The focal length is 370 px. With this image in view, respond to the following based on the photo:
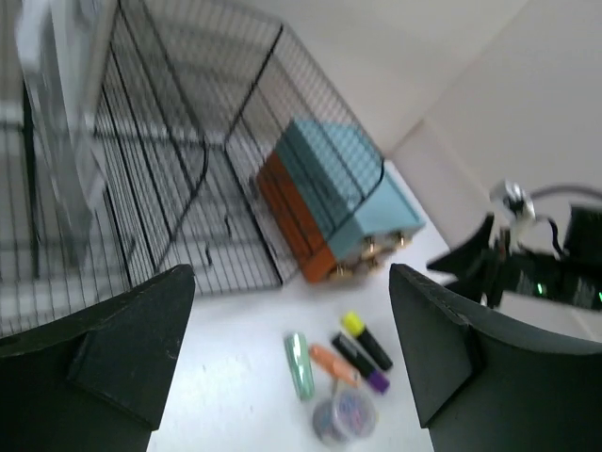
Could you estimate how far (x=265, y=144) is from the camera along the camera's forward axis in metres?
0.77

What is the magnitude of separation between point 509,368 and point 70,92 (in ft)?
1.40

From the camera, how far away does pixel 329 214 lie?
1.791 ft

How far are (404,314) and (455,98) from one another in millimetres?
923

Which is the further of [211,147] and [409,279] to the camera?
[211,147]

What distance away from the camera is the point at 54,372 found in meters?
0.07

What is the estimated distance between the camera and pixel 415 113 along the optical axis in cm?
94.0

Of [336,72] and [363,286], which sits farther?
[336,72]

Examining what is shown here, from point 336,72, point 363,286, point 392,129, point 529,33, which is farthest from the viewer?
point 392,129

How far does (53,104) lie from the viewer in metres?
0.34

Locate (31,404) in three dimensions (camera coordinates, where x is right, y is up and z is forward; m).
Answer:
(-0.046, -0.031, 0.062)

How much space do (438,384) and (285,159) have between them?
535 millimetres

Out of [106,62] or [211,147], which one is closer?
[106,62]

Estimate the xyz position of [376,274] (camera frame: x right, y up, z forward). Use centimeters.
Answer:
(14.4, -9.3, 70.1)

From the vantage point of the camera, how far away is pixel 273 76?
0.66 meters

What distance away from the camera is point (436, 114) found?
94.7cm

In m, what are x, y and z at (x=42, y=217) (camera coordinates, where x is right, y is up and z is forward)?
(-0.305, 0.011, 0.433)

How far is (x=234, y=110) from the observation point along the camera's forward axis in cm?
66.3

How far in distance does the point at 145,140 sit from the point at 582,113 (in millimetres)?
814

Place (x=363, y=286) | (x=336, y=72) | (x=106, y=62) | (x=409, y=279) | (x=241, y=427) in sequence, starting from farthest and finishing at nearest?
(x=336, y=72), (x=363, y=286), (x=106, y=62), (x=241, y=427), (x=409, y=279)

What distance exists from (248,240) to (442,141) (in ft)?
2.02

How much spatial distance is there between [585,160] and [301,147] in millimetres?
567

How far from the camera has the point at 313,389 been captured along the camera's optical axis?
47.4 centimetres
